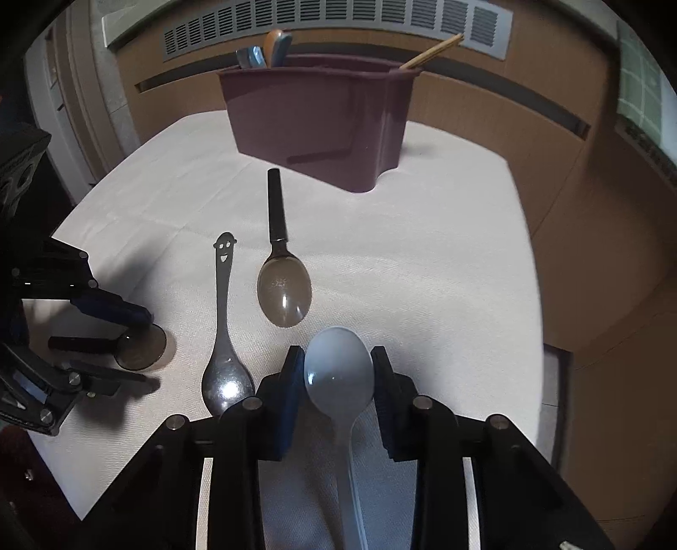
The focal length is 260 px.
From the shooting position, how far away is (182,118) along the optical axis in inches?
15.09

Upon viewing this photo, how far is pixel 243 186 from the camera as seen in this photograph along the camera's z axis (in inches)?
8.68

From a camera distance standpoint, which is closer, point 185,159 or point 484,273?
point 484,273

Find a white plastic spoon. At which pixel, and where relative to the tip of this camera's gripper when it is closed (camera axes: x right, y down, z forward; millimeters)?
(339, 372), offset (0, 0, -22)

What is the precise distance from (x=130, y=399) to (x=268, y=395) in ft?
0.35

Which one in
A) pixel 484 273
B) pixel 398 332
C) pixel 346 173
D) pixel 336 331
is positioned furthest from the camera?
pixel 346 173

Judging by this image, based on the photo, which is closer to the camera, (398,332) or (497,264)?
(398,332)

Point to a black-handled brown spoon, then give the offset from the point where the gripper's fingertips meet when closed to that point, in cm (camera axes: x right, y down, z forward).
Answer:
(282,271), offset (-3.5, -4.6, 2.9)

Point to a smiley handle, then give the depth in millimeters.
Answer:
[222,339], 137 millimeters

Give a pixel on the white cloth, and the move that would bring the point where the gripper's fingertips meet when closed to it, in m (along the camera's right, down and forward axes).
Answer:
[423, 262], offset (0.058, -0.053, 0.041)

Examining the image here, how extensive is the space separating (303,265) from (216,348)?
0.241 ft

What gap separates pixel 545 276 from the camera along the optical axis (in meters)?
0.40

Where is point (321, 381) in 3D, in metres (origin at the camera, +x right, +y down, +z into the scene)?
(-0.007, 0.040, 0.106)

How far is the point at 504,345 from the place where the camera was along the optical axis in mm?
137

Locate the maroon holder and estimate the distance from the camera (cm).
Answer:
[317, 123], 17.0 cm

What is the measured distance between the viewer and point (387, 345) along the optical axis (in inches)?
5.44

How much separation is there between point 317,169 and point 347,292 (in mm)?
121

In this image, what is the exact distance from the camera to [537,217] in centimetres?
32.4

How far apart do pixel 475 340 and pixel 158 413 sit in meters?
0.19

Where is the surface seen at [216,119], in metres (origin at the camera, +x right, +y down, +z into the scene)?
(-0.205, -0.287, 0.345)

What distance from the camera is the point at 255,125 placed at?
8.22 inches

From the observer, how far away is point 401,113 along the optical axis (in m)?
0.18
